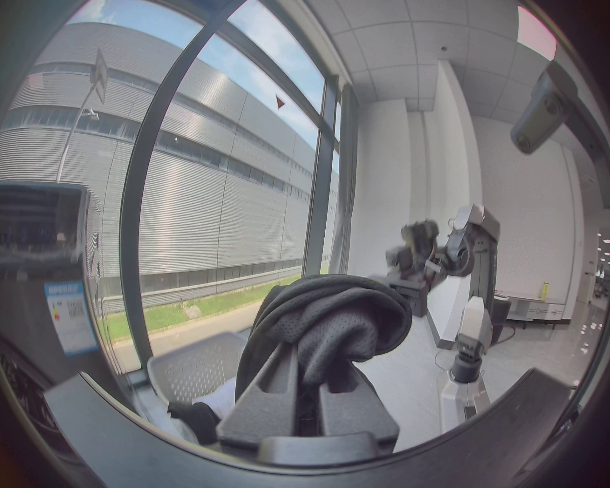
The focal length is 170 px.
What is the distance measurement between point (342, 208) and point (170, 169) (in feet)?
5.696

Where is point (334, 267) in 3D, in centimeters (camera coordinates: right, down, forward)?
(36.7, 29.3, 201.3)

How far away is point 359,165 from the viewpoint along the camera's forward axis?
2.053m

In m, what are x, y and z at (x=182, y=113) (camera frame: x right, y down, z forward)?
(-0.587, -0.628, 0.551)

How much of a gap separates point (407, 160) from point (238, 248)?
2217mm

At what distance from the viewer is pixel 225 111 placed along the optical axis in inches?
29.32

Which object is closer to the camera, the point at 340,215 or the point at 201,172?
the point at 201,172

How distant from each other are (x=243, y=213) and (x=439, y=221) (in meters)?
2.283

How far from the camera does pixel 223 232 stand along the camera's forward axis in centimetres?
90.2

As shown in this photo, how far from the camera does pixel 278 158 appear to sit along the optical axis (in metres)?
1.213

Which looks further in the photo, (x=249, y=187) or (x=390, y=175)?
(x=390, y=175)

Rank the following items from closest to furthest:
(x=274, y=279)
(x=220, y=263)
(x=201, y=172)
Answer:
(x=201, y=172), (x=220, y=263), (x=274, y=279)

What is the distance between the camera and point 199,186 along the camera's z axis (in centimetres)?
73.0

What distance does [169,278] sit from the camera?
2.138ft

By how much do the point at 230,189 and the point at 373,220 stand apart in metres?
1.706

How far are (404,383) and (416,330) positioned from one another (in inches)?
32.73

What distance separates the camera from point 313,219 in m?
1.723

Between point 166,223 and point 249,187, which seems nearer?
point 166,223

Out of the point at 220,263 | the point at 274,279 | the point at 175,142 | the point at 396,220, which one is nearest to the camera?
the point at 175,142

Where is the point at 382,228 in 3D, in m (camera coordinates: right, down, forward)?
(0.974, -0.191, 1.949)

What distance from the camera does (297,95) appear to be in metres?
1.181

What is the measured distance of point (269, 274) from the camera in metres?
1.313

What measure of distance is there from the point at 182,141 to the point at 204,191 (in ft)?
0.910
